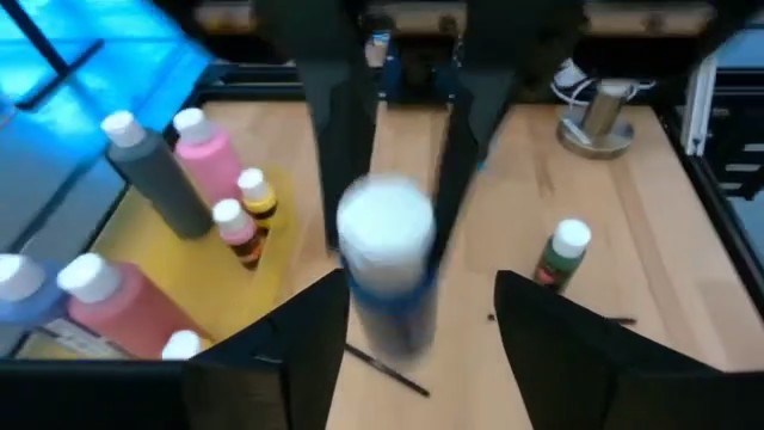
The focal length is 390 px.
Give the depth of the pink bottle at pixel 205,153 relative to the camera.
A. 18.1 cm
B. 36.3 cm
Answer:
B
What is the lateral distance, with direction, from the gripper tips to the white cap at pixel 88,280?
A. 20.5 cm to the left
B. 20.5 cm to the right
Answer:
A
How far should the hand move laterally to line up with the pink bottle at pixel 205,153?
A. 18.1 cm to the left
B. 18.1 cm to the right
Answer:
A
In gripper-forward terms, how far away is the white cap at pixel 88,280 from the tips?
A. 12.5 cm
B. 8.7 cm
C. 17.8 cm
D. 6.1 cm
Answer:
A
